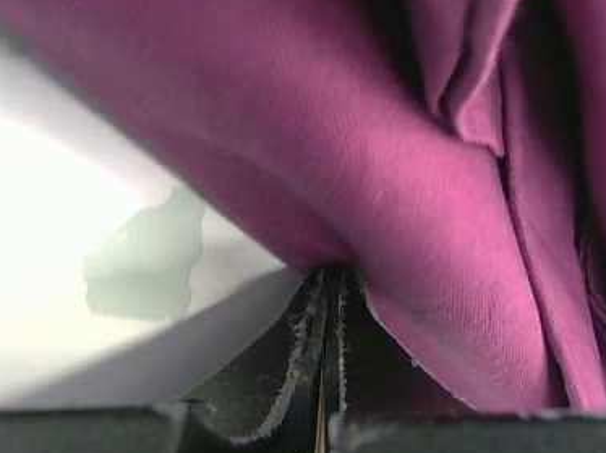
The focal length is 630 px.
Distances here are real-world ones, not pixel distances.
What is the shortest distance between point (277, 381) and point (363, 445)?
53 millimetres

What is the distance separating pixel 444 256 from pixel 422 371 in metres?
0.031

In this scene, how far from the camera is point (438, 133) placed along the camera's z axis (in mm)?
105

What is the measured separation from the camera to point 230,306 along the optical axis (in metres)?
0.132

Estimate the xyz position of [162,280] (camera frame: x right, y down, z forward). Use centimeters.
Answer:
(-2.5, 1.0, 11.8)

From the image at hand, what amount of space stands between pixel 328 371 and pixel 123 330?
0.128 feet

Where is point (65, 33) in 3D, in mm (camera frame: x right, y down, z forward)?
(-31, -26, 85)

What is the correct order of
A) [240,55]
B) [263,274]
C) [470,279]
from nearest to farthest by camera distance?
[240,55] → [470,279] → [263,274]

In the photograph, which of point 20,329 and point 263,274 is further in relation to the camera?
point 263,274

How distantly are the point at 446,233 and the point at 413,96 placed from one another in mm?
26

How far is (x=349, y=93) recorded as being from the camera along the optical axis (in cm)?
9.4

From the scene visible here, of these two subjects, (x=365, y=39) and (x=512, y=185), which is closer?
(x=365, y=39)

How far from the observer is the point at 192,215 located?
0.122 m

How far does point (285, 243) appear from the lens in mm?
134

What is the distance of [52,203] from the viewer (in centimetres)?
10.0

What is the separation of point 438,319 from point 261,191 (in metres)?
0.042

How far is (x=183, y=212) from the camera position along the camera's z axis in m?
0.120

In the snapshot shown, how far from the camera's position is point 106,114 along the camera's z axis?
10.5 centimetres

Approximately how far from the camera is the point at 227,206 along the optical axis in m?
0.124

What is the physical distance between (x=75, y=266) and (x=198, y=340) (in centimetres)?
3.1

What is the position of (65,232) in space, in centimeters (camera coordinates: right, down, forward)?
(-3.7, 0.1, 10.2)

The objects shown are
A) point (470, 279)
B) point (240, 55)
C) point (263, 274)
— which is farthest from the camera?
point (263, 274)

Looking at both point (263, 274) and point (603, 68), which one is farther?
point (263, 274)
